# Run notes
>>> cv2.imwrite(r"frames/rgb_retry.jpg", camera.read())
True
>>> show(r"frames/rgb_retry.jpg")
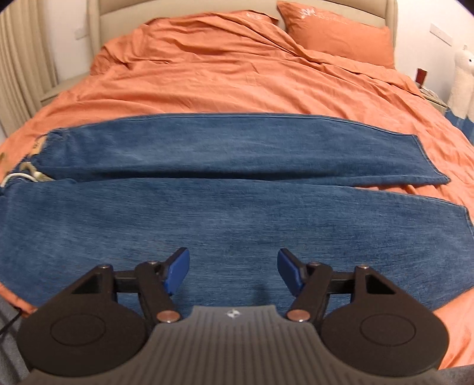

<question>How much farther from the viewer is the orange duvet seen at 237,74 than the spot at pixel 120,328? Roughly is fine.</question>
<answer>57 cm</answer>
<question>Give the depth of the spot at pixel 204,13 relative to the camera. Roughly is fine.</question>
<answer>77 cm</answer>
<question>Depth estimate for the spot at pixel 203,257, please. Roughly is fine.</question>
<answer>22 cm</answer>
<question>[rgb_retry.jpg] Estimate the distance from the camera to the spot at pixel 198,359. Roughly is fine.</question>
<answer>4 cm</answer>
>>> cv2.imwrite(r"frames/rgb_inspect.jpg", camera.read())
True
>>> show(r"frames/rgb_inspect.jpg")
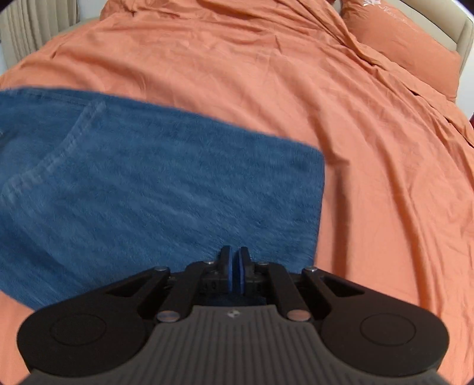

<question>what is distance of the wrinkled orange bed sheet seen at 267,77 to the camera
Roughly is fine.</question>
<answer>32 cm</answer>
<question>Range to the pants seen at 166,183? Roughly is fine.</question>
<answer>18 cm</answer>
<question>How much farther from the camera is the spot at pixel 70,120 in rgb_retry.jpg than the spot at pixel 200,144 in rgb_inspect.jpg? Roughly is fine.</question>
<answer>23 cm</answer>
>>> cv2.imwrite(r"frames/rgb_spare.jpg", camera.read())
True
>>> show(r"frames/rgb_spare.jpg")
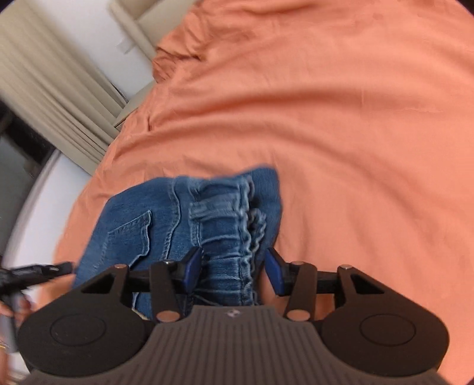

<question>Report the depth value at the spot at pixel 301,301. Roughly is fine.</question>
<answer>7 cm</answer>
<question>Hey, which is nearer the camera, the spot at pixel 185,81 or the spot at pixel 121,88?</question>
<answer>the spot at pixel 185,81</answer>
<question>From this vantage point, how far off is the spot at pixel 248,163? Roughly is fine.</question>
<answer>26 cm</answer>
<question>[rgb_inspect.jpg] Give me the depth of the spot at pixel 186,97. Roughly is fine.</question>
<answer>26 cm</answer>
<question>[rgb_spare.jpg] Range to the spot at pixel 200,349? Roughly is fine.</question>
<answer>4 cm</answer>
